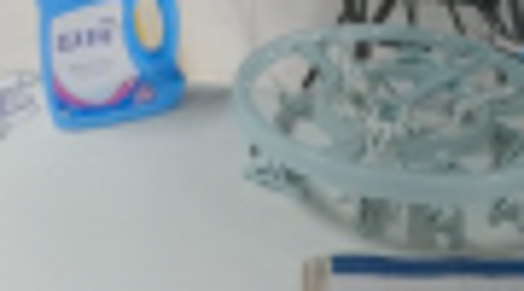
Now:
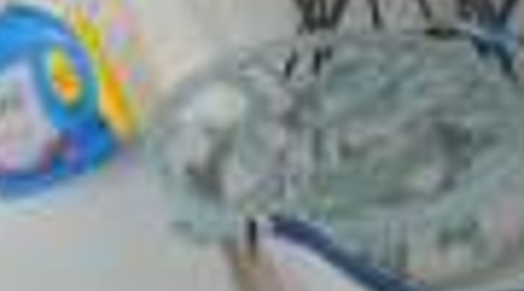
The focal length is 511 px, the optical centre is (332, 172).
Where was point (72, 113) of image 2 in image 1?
[151, 58]
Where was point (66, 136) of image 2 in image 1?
[143, 78]
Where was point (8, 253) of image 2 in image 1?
[72, 178]
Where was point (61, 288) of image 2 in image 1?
[131, 214]
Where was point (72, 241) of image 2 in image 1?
[143, 174]
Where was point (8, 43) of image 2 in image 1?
out of view
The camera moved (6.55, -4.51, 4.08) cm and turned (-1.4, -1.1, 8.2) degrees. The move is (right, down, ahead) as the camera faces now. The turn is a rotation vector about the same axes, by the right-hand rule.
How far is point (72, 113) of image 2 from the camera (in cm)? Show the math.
Same point in image 1: (151, 58)
Lens distortion: too large to triangulate
Estimated depth ≈ 47.0 cm
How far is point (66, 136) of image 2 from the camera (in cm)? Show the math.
Same point in image 1: (143, 78)
Lens distortion: too large to triangulate
Estimated depth ≈ 46.6 cm
